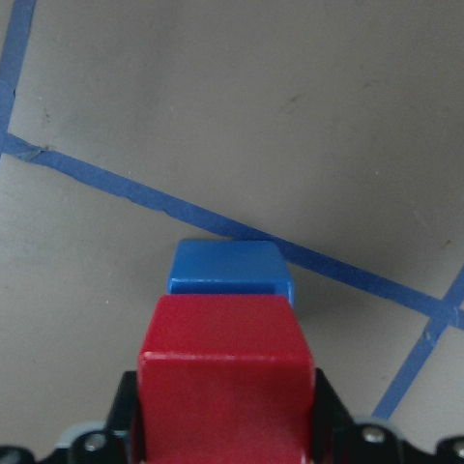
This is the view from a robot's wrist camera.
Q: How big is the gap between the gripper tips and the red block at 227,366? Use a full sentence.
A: The red block at 227,366 is located 2.9 centimeters from the end effector's fingertips.
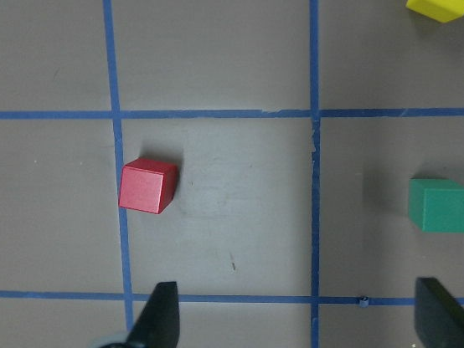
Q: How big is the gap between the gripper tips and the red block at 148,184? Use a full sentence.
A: The red block at 148,184 is located 30.4 centimeters from the end effector's fingertips.
